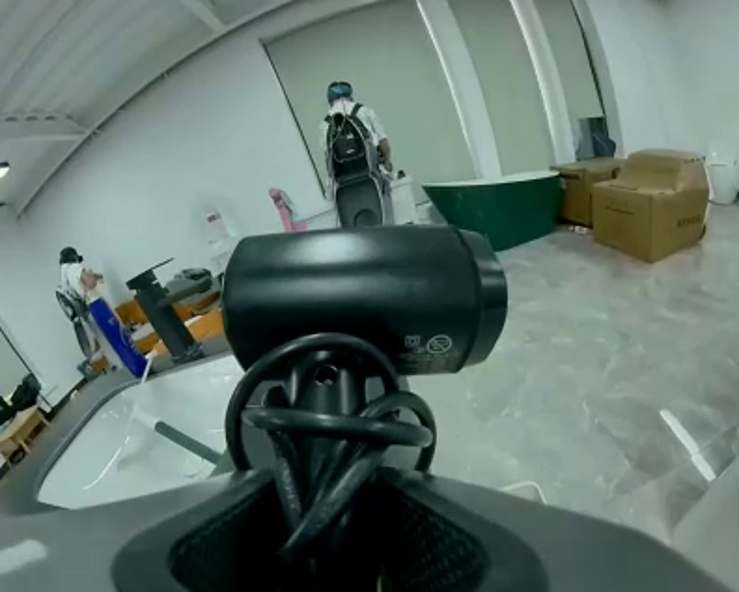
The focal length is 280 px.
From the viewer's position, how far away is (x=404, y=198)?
7.883ft

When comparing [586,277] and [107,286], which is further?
[107,286]

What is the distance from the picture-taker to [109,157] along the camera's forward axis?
7.794 ft

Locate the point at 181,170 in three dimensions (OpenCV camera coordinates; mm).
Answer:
(-1982, -1433, 2585)

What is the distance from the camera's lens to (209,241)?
2.737 metres

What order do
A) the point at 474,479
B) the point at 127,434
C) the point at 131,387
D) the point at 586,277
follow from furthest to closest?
the point at 586,277
the point at 474,479
the point at 131,387
the point at 127,434

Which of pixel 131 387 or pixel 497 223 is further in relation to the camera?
pixel 497 223

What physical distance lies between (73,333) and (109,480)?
4.820 m

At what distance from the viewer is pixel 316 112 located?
8.662 feet

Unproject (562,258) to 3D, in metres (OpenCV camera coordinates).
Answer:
(1.509, -0.317, 2.055)

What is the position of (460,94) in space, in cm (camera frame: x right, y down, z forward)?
(95.4, -203.8, 258.7)

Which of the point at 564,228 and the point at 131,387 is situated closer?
the point at 131,387

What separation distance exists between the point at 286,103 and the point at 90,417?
304.9 centimetres

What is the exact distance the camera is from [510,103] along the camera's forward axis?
2.678 meters

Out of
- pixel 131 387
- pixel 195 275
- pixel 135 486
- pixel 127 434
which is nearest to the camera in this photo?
pixel 135 486

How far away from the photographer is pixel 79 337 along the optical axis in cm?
222.3

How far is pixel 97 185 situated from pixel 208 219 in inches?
69.20

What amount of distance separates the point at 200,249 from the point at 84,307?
1.483 metres

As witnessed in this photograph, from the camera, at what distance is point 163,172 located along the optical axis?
2.559m

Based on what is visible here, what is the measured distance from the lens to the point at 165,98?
226.9cm

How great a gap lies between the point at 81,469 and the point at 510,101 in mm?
3944

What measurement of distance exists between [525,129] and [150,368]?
12.298 ft

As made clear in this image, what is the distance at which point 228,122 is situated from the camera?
2487mm
